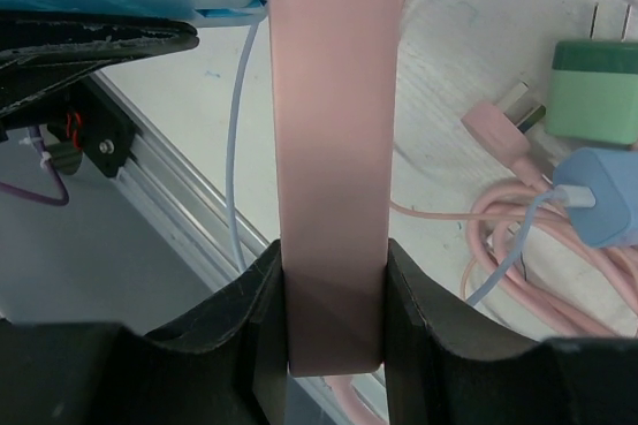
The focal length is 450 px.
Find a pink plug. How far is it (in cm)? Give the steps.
Pixel: (486, 123)
Edge pixels: (496, 158), (522, 133)
Size in the image = sqrt((522 - 496)^2 + (158 - 133)^2) = 36 px
Physical size ≈ 1.7 cm
Distance from the camera = focal length * physical size / size in the image = 450 * 1.7 / 36 = 21.2 cm
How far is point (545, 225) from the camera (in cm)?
25.3
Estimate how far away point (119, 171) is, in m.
0.434
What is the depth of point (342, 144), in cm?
10.1
